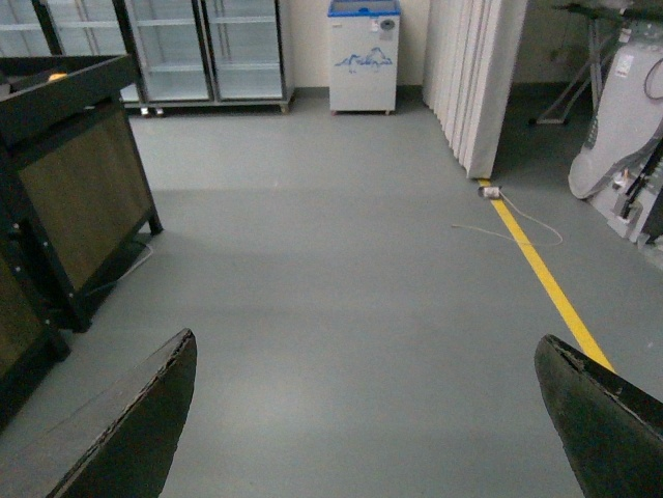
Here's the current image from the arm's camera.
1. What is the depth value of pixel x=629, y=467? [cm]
Around 7.3 cm.
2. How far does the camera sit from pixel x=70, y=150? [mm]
Around 1180 mm.
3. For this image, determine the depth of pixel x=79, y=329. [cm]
Around 121.7 cm.
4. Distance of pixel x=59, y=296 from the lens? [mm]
Around 1151 mm.
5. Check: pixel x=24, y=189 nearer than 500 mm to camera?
Nope.
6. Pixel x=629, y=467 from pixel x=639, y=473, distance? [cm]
Around 0.2 cm.
